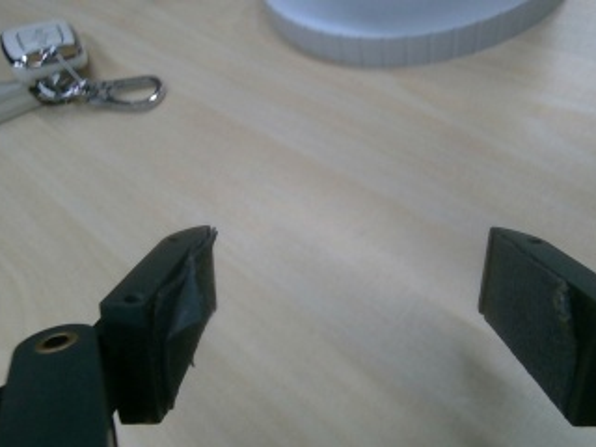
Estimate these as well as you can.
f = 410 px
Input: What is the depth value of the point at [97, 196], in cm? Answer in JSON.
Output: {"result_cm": 19.0}
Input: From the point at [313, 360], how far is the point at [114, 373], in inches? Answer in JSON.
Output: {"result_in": 3.0}
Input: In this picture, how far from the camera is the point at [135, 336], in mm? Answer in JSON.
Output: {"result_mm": 64}
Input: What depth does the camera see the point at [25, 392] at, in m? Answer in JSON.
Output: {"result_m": 0.053}
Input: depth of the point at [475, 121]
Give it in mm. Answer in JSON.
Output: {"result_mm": 162}
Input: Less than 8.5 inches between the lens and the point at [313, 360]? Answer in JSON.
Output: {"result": true}
